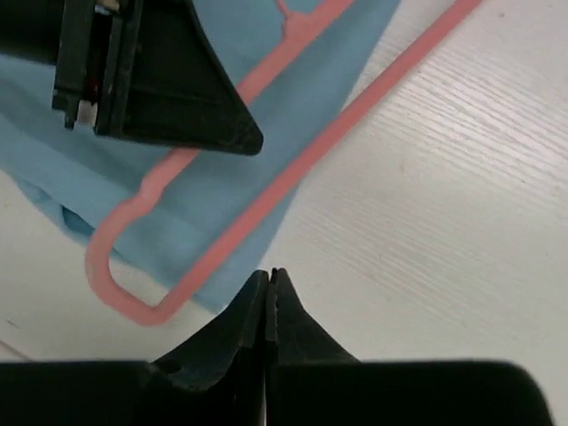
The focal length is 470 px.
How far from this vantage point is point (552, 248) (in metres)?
0.304

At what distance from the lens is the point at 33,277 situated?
34.3 cm

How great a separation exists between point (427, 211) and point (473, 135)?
5.9cm

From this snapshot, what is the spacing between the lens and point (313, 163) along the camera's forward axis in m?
0.311

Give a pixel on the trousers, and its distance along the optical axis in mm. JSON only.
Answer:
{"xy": [298, 97], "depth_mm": 308}

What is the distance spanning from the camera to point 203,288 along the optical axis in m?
0.323

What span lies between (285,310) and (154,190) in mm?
152

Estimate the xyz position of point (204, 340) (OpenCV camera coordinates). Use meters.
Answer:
(-0.015, 0.024, 0.088)

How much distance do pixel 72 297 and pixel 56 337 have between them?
0.108ft

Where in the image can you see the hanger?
(298, 163)

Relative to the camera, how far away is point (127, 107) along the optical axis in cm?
20.8

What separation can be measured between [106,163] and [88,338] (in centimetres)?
12.9

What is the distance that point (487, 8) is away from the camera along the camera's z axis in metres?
0.304

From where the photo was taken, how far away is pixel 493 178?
307 mm

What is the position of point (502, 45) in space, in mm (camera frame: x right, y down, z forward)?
(144, -111, 304)

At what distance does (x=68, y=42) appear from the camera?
17.3 cm
